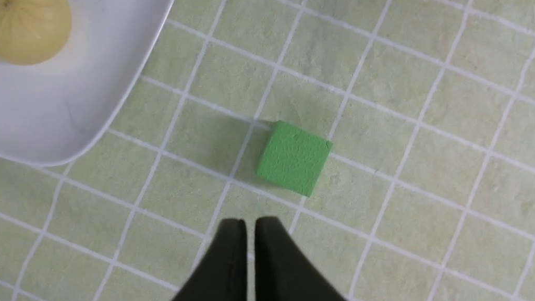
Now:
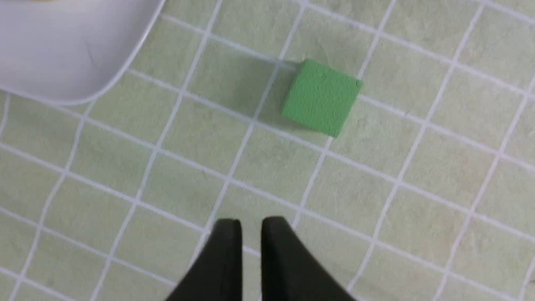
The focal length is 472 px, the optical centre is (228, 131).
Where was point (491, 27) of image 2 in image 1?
[453, 89]
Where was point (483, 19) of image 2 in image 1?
[444, 82]
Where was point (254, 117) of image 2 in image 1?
[231, 175]
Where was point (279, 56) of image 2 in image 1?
[254, 116]
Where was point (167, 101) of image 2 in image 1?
[146, 160]
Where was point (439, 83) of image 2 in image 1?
[406, 142]
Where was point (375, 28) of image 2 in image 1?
[344, 90]
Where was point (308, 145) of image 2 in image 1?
[283, 202]
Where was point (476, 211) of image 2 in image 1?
[447, 266]
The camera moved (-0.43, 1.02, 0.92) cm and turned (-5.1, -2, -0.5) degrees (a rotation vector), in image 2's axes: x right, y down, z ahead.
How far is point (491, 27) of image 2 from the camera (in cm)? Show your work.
Same point in image 1: (453, 89)
Lens distortion: small
Corrected for the turn = (453, 89) rotated by (5.1, 2, 0.5) degrees = (477, 47)
Disparity in y = 47 - 27 = 20 px
Pixels from centre = 47 - 131 = -84 px
Depth = (focal length * move down - pixels from centre * move ahead) / disparity = (472 * 1.02 - (-84) * 0.92) / 20 = (481.44 - (-77.28)) / 20 = 558.72 / 20 = 27.9 cm
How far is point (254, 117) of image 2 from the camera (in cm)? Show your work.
Same point in image 1: (231, 175)
Lens distortion: small
Corrected for the turn = (231, 175) rotated by (5.1, 2, 0.5) degrees = (247, 133)
Disparity in y = 133 - 117 = 16 px
Pixels from centre = 133 - 131 = 2 px
Depth = (focal length * move down - pixels from centre * move ahead) / disparity = (472 * 1.02 - 2 * 0.92) / 16 = (481.44 - 1.84) / 16 = 479.6 / 16 = 30.0 cm
